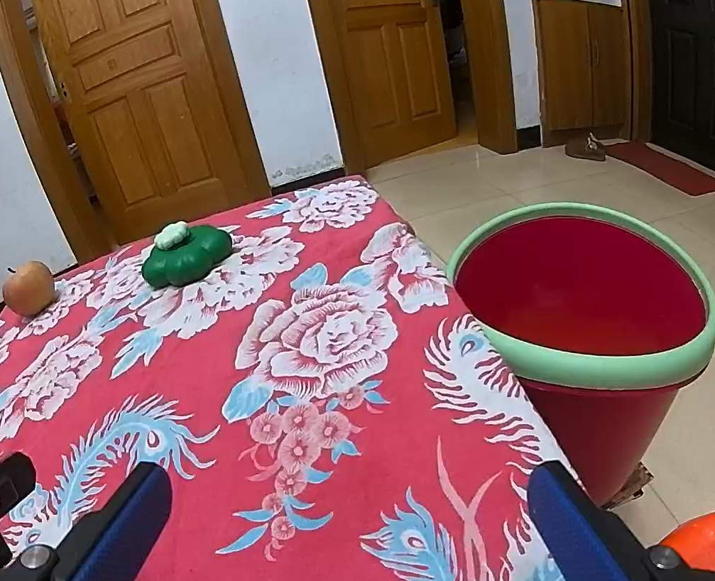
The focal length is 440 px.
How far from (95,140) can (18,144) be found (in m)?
0.456

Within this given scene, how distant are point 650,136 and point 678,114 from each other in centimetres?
30.5

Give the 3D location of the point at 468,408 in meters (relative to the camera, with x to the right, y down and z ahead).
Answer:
(0.059, 0.062, 0.220)

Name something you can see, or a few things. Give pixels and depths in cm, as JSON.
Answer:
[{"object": "green flower-shaped lidded box", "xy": [187, 258], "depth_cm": 38.9}, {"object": "apple", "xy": [29, 286], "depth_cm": 41.0}, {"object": "red floral cloth", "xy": [219, 388], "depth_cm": 26.6}]

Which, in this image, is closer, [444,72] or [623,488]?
[623,488]

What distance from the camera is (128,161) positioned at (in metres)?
1.916

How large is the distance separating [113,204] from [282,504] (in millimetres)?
2277

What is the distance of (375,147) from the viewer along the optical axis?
2.292 meters

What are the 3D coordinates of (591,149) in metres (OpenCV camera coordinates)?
(1.231, -0.779, 2.000)

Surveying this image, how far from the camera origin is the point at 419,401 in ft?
0.755

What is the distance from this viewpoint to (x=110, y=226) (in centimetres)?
206.3

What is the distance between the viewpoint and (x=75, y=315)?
40.1 cm

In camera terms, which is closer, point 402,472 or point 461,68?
point 402,472

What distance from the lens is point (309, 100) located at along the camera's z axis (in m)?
1.795

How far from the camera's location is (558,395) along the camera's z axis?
25.6 centimetres

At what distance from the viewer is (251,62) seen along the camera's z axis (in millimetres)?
1628

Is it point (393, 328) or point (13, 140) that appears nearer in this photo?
point (393, 328)

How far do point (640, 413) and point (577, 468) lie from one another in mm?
80
